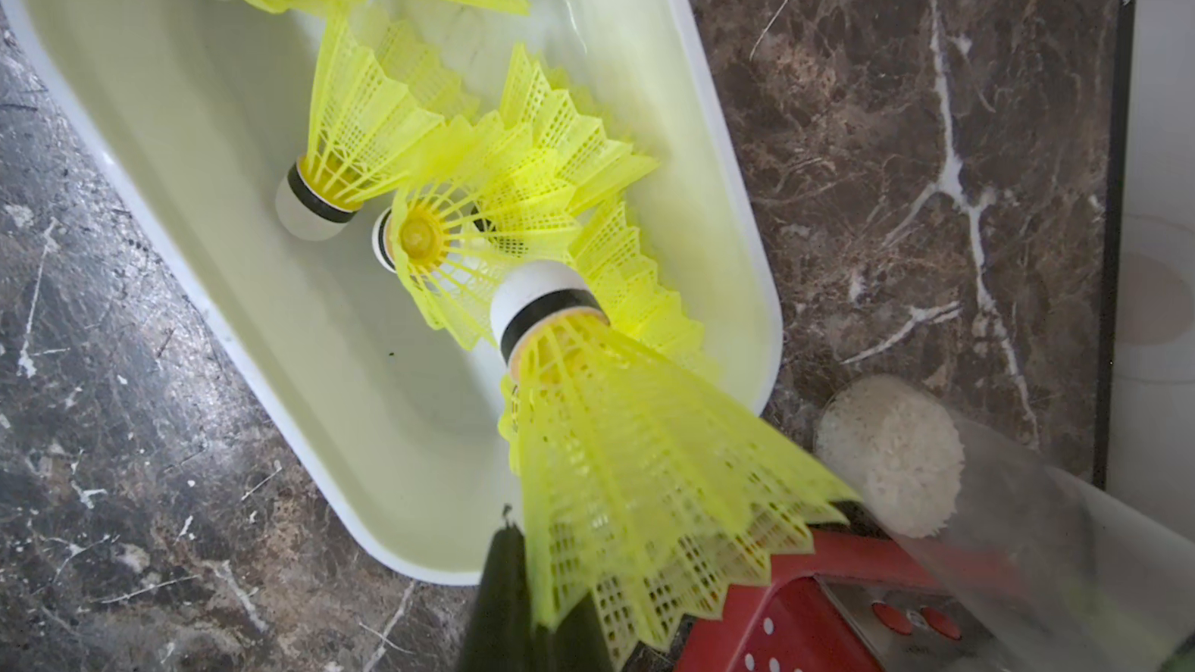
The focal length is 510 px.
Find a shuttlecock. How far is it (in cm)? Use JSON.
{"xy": [386, 93], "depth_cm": 14.7}
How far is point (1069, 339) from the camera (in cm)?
29.3
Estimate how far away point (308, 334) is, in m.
0.189
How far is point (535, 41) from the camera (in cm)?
20.2
